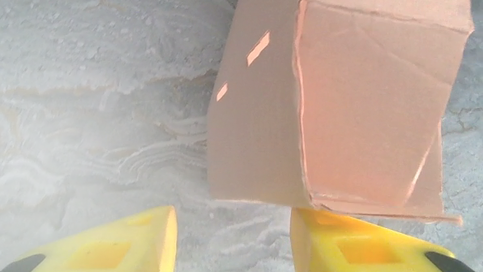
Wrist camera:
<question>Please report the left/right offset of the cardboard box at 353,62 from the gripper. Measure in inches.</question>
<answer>Right by 1.1 in</answer>
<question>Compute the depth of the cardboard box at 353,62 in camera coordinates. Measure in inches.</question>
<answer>2.9 in</answer>
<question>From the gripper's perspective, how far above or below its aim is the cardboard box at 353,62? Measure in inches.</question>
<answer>Up by 1.9 in</answer>
